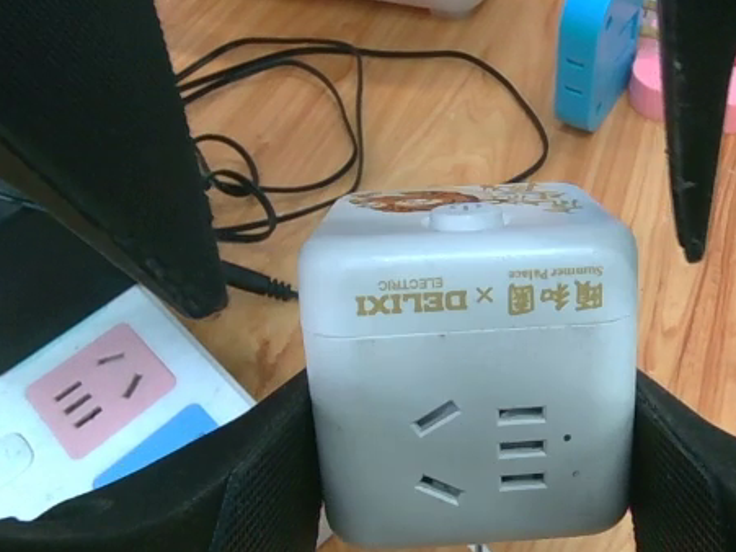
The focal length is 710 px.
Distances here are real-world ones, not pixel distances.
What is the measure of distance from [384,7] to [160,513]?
1.139 ft

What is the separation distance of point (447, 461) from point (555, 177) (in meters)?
0.190

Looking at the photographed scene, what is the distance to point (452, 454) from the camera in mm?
117

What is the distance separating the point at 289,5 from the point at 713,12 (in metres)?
0.348

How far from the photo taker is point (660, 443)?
0.101 m

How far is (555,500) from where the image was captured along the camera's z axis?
0.386ft

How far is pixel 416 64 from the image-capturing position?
34.2 centimetres

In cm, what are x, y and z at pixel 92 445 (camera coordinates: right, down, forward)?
(-7.5, 4.7, 20.8)

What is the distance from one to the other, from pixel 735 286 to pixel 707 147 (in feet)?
0.548

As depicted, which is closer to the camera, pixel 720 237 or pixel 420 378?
pixel 420 378

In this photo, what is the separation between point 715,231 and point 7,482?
0.242 m

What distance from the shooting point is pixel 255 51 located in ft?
1.218

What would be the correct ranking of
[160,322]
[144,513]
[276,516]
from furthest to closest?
[160,322] → [276,516] → [144,513]

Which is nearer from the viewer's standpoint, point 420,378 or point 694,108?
point 694,108

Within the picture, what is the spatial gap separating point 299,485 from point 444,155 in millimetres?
213

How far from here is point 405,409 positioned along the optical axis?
0.115 m

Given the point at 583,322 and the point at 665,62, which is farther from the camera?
the point at 583,322

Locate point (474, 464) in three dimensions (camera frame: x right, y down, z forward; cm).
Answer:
(1.8, 3.2, 11.7)

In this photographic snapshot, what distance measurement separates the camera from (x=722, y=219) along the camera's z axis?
0.824 feet

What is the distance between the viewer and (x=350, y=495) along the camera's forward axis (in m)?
0.121

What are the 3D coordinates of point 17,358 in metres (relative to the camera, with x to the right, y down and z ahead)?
(-0.103, 0.025, 0.229)

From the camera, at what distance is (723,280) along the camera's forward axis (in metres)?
0.235

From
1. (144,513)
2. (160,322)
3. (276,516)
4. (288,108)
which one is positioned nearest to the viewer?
(144,513)
